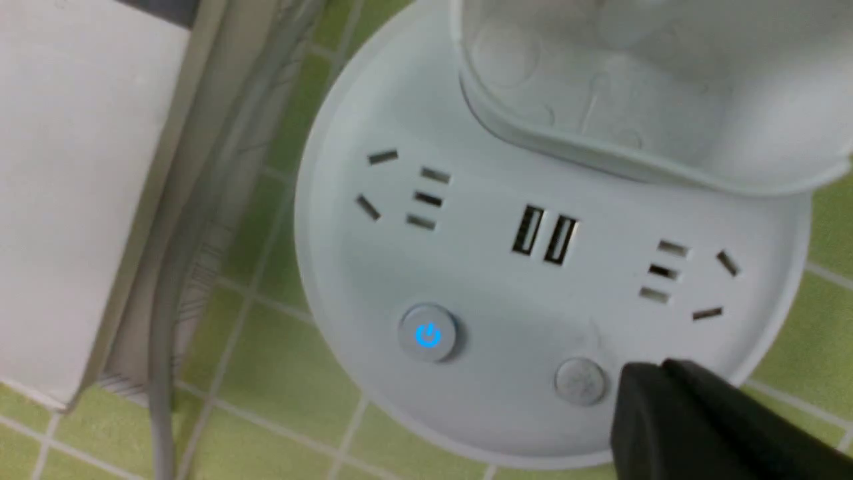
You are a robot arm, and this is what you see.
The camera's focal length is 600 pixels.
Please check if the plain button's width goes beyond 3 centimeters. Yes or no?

no

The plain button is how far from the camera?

Its depth is about 16 centimeters.

